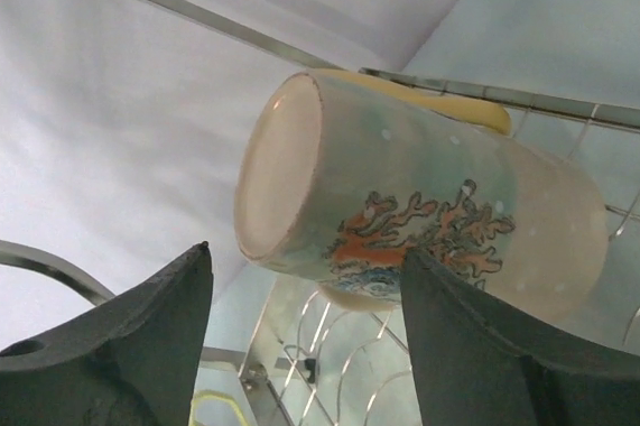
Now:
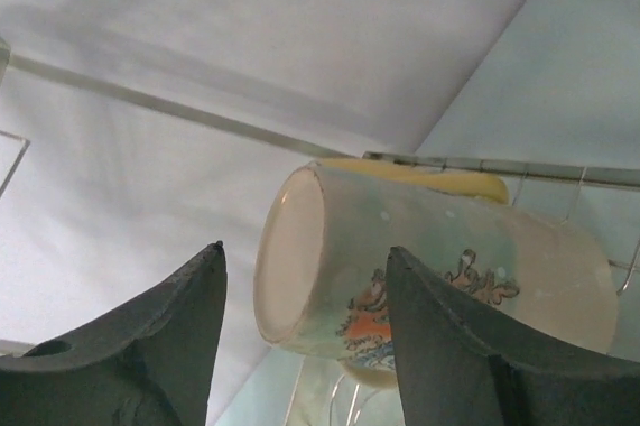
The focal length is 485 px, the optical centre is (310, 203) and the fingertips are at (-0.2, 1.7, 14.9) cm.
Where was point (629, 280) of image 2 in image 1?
[623, 226]
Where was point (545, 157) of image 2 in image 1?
[548, 90]
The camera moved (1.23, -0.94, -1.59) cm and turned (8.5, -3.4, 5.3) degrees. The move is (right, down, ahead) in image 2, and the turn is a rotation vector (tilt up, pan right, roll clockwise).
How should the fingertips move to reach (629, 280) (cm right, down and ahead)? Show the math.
In image 1: (623, 226)
Lens distortion: small
With the camera's turn undone = (623, 226) rotated by (-8.5, 3.4, -5.3) degrees = (675, 269)
Disparity in x = 675 − 629 = 46 px
Pixels from centre = 675 − 310 = 365 px
Depth = (focal length × move right − pixels from centre × move ahead) / disparity = (485 × 1.23 − 365 × (-1.59)) / 46 = (596.55 − (-580.35)) / 46 = 1176.9 / 46 = 25.6 cm
Right of the camera ≈ 17.0 cm
Down from the camera ≈ 4.2 cm
From the fingertips = (right, down, depth) − fingertips = (17.0, 4.2, 25.6) − (-0.2, 1.7, 14.9) = (17.2, 2.5, 10.7) cm
Between the fingers? no
